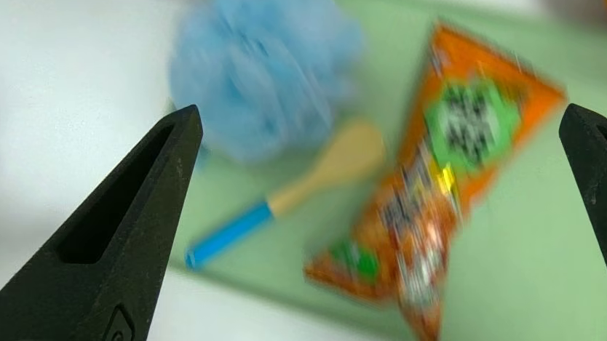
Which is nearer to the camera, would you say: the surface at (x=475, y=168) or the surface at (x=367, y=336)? The surface at (x=475, y=168).
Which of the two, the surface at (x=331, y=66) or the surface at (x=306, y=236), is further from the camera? The surface at (x=306, y=236).
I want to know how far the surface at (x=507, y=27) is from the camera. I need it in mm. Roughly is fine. 365 mm.
